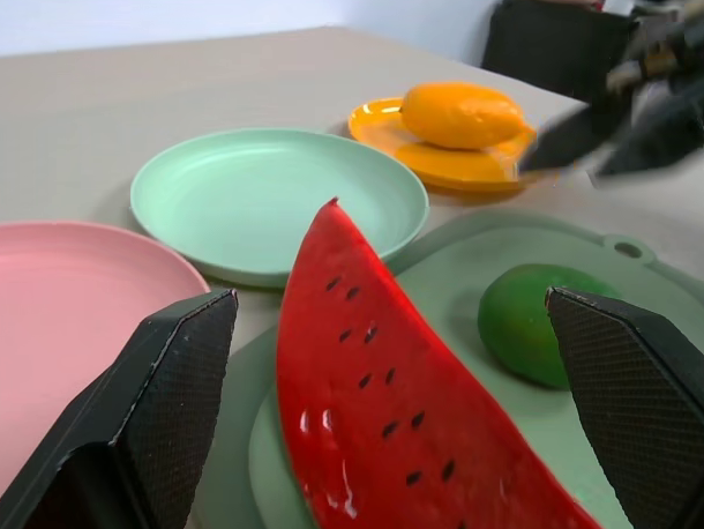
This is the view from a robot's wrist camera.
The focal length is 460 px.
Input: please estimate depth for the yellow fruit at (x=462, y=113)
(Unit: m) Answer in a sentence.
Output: The yellow fruit at (x=462, y=113) lies at roughly 0.405 m from the camera.
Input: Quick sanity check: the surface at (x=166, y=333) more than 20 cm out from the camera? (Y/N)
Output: N
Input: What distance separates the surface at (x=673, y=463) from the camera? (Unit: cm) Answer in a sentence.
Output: Measured from the camera, the surface at (x=673, y=463) is 6.3 cm away.
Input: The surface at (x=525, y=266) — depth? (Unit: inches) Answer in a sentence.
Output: The surface at (x=525, y=266) lies at roughly 8.8 in from the camera.
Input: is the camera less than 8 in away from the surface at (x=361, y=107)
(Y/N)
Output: N
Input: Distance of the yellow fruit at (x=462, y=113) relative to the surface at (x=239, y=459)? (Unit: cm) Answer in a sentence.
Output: The vector from the surface at (x=239, y=459) to the yellow fruit at (x=462, y=113) has a length of 34.5 cm.
